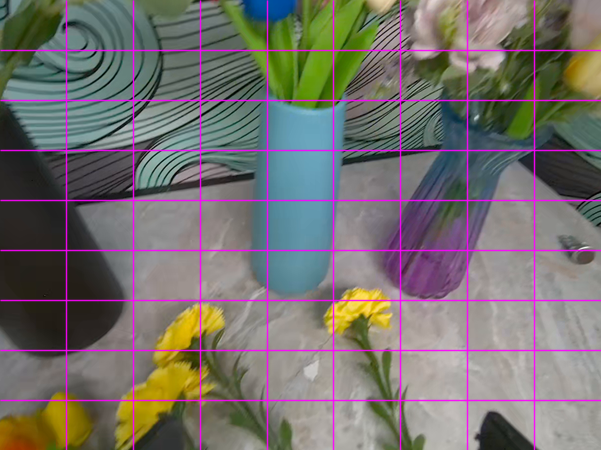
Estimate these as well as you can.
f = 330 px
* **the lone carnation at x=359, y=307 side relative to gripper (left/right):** Right
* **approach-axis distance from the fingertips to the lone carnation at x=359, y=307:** 224 mm
